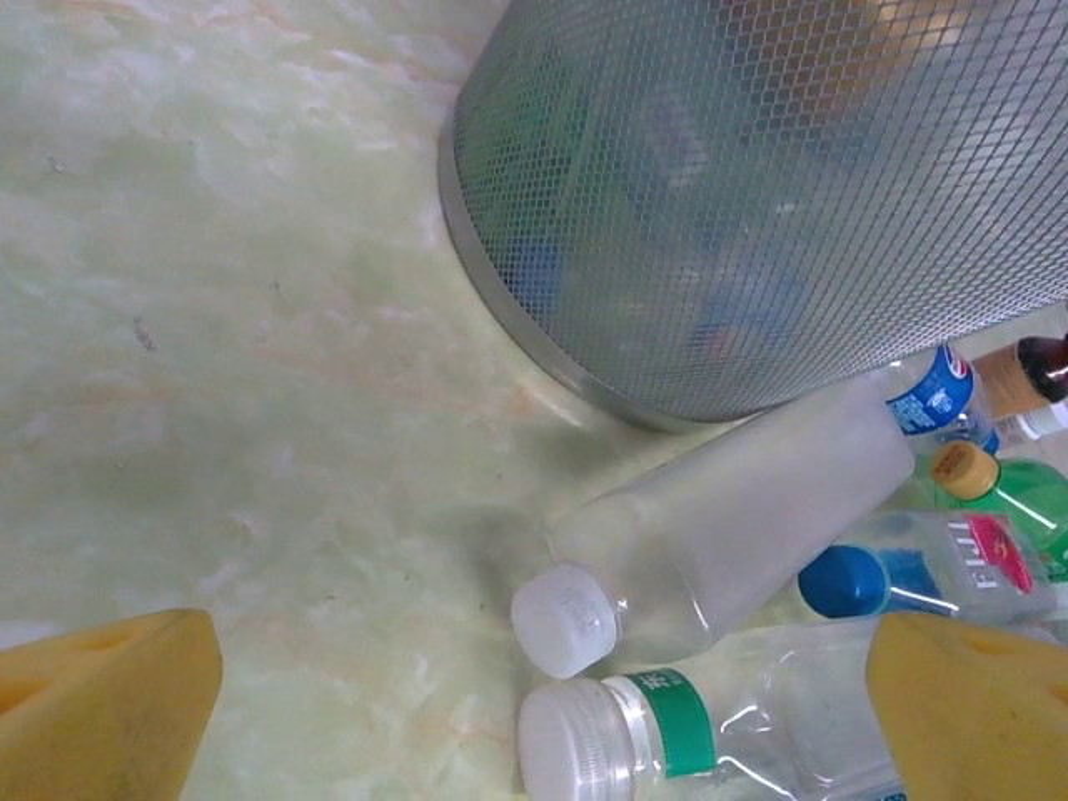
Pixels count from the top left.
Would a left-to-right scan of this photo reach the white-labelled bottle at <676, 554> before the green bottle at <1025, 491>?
yes
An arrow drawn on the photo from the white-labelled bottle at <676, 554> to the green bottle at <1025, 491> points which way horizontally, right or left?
right
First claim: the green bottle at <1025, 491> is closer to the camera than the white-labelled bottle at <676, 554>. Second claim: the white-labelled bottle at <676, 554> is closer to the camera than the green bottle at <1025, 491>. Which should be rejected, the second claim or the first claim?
the first claim
